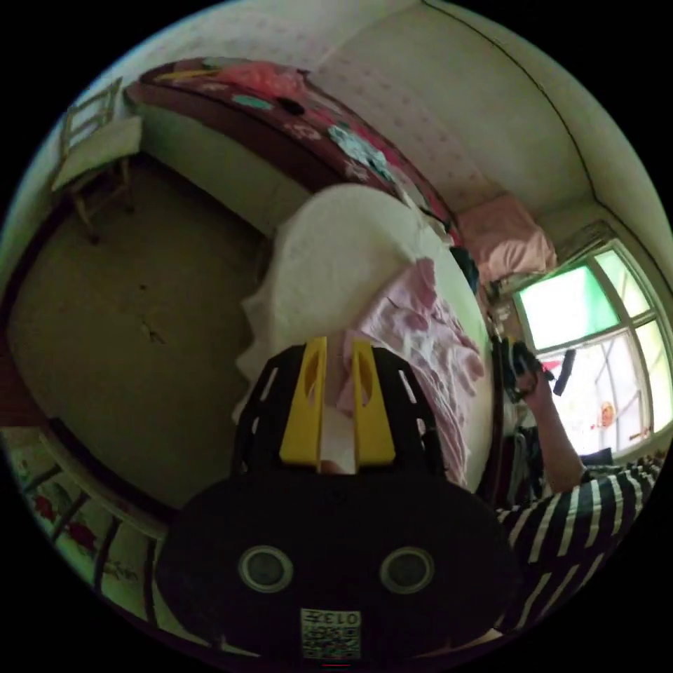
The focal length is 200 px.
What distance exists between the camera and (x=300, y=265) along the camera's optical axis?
9.88 inches

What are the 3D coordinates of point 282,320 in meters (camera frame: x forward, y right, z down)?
(0.218, -0.065, -0.026)

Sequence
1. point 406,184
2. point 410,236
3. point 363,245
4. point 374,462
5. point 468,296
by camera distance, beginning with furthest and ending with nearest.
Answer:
point 406,184 → point 468,296 → point 410,236 → point 363,245 → point 374,462

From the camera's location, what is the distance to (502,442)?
60.5 centimetres

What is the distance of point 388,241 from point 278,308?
337 mm

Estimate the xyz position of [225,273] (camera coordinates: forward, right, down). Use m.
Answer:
(0.889, -0.591, -0.364)

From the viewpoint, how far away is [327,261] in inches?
11.16

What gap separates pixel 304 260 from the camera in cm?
25.7

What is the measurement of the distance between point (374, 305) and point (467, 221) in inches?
101.20

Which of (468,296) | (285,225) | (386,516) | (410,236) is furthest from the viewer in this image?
(468,296)

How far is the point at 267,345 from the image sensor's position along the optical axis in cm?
20.4

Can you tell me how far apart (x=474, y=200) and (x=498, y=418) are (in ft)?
9.16

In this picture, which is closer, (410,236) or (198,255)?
(410,236)

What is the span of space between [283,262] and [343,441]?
9.47 inches

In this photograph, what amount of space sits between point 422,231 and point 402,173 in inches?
40.24

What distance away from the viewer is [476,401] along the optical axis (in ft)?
1.83

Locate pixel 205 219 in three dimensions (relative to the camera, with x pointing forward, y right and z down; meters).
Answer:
(0.832, -0.762, -0.704)

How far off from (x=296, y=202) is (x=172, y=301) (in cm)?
71.1

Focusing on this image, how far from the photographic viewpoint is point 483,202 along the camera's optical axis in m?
1.82

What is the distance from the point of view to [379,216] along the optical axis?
434mm

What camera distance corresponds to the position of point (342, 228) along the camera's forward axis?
32.7 centimetres

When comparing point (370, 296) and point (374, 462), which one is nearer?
point (374, 462)

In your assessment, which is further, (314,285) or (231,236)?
(231,236)
